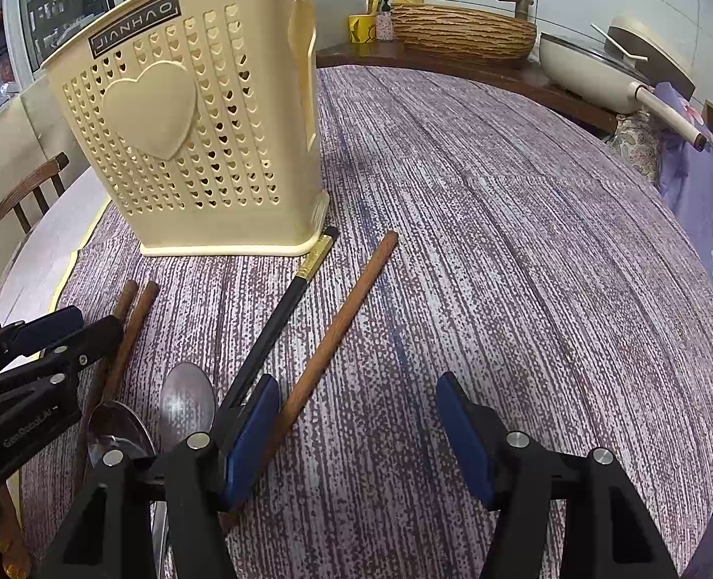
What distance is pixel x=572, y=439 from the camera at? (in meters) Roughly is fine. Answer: 0.10
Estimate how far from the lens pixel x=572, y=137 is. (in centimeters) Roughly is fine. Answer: 29
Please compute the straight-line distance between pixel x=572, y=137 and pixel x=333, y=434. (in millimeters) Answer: 420
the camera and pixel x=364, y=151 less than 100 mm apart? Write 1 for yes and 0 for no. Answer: 0
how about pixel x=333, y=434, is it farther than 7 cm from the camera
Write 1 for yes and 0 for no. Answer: 1
